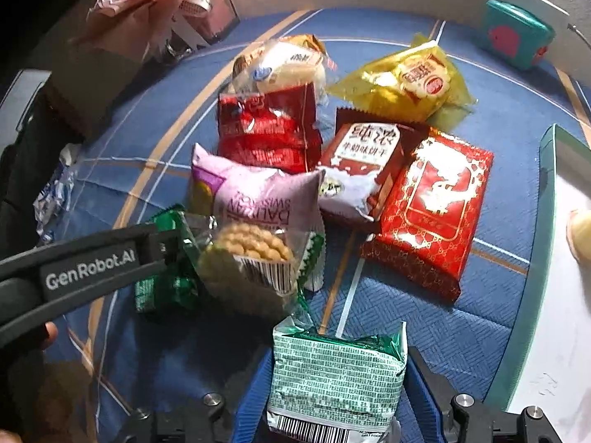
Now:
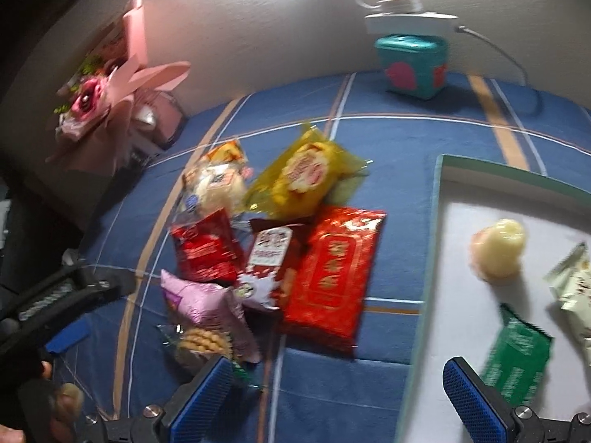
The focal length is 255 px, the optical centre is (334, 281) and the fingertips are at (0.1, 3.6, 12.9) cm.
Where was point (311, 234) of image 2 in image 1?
[414, 147]
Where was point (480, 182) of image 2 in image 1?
[576, 166]
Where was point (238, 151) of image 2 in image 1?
[316, 45]
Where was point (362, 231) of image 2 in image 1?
[476, 164]
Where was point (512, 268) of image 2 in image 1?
out of view
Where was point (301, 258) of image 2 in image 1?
[401, 170]
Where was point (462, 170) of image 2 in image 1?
[566, 147]
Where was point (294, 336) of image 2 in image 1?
[377, 263]
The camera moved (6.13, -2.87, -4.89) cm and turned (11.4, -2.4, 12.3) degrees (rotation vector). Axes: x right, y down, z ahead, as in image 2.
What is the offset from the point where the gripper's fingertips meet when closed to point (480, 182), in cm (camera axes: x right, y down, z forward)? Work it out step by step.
In image 1: (576, 166)
Lens distortion: too large to triangulate
Depth by eye ≈ 18.8 cm
Right of the camera ≈ 13.0 cm
Down from the camera ≈ -8.8 cm
Offset = (right, down, depth) − fingertips = (13.0, -8.8, 18.8) − (0.1, 3.6, 12.9) = (12.9, -12.4, 5.9) cm
Would the fingertips close on that exact spot? no
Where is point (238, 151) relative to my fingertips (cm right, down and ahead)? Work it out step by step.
In image 1: (316, 45)
Lens distortion: large, but it has little effect on this depth
Corrected for the turn = (316, 45) rotated by (-11.4, 2.4, -12.3) degrees = (291, 133)
Shift in x = 291 − 238 = 53 px
Pixels from centre = 291 − 334 = -43 px
Depth = (focal length × move right − pixels from centre × move ahead) / shift = (255 × 6.13 − (-43) × (-4.89)) / 53 = (1563.15 − 210.27) / 53 = 1352.88 / 53 = 25.5 cm
Right of the camera ≈ -11.3 cm
Down from the camera ≈ -15.3 cm
Offset = (right, down, depth) − fingertips = (-11.3, -15.3, 25.5) − (0.1, 3.6, 12.9) = (-11.4, -18.9, 12.6) cm
Would the fingertips close on that exact spot? no
